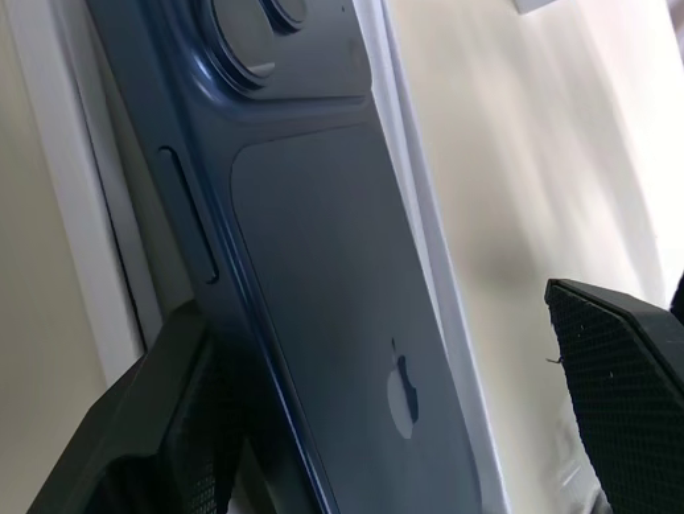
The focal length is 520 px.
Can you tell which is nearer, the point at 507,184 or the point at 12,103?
the point at 12,103

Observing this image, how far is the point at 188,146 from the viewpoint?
0.071 meters

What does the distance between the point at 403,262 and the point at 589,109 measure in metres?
0.261

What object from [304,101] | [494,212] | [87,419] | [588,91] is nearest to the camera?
[87,419]

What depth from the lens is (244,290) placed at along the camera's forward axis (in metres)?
0.074

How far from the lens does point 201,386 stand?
0.070 meters

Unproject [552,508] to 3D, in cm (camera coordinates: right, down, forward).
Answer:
(8.2, 9.8, 19.9)

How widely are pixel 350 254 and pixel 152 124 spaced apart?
0.045m

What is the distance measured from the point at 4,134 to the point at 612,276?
0.307 meters

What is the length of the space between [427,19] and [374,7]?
0.144ft

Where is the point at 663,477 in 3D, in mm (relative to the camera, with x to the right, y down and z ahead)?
(41, 28, 64)

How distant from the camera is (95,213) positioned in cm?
8.4

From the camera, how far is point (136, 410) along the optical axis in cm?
6.6

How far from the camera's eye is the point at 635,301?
0.265 feet

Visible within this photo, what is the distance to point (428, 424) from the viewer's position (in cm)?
11.8

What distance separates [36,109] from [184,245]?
37 mm

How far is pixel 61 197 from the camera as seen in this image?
85 mm

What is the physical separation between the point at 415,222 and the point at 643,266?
0.901ft

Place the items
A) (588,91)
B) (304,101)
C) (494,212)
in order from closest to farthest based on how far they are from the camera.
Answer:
(304,101)
(494,212)
(588,91)

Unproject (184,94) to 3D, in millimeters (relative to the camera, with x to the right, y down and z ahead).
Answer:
(-22, -22, 71)

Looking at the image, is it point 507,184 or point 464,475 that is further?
point 507,184

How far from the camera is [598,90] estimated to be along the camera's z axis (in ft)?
1.119
